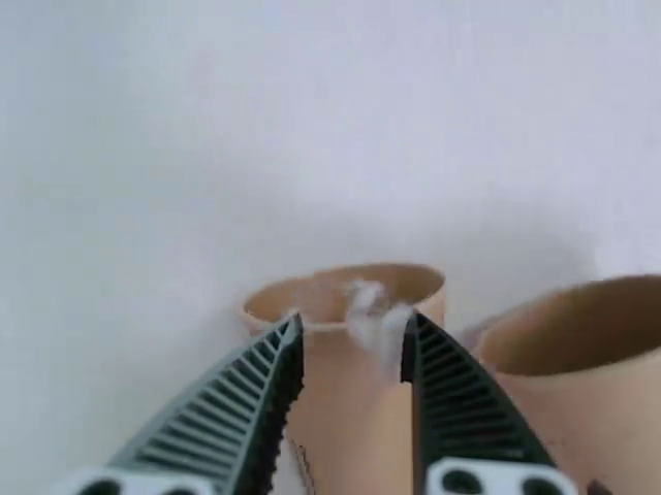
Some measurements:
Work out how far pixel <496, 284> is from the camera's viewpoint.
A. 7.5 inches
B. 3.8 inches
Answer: A
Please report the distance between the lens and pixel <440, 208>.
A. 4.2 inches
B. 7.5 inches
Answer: B
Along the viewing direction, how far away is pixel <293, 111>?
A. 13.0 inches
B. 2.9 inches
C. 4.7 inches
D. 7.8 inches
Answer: D
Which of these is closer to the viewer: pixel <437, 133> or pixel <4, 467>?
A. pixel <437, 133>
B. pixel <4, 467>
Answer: A
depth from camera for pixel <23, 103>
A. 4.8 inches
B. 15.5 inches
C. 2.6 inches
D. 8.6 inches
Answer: D
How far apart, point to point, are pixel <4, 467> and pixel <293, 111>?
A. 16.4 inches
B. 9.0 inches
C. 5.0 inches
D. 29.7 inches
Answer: B
